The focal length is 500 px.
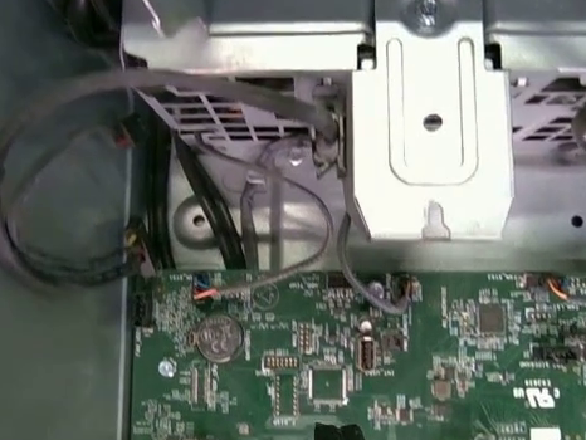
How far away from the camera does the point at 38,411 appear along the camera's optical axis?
0.504ft

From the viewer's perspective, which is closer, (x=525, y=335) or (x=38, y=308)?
(x=38, y=308)

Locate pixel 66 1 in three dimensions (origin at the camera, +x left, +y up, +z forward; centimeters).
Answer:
(7.2, 6.9, 15.7)

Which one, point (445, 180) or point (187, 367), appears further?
point (187, 367)

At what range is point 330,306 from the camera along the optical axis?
22.6cm

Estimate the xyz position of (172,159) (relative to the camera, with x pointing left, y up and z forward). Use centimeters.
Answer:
(6.0, 3.1, 25.1)

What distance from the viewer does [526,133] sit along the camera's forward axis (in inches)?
8.73

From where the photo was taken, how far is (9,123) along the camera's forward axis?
0.397ft

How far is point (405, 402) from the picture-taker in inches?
8.66

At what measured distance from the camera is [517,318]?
0.730 ft

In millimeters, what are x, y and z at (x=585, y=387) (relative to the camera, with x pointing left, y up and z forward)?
(-130, -75, 218)

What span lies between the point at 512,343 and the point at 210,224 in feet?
0.492

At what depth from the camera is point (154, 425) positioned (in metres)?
0.223

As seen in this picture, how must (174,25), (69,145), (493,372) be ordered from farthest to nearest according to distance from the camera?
1. (493,372)
2. (69,145)
3. (174,25)

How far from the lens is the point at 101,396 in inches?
7.88

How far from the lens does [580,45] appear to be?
153mm

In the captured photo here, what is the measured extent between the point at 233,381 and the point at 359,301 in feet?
0.221

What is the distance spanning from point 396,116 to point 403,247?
10.2 cm

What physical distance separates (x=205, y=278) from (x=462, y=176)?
0.399 ft

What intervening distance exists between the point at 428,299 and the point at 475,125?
10.0 cm

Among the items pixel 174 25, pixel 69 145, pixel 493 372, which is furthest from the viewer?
pixel 493 372

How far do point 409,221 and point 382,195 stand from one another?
0.011 m

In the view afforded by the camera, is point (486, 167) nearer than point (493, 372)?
Yes
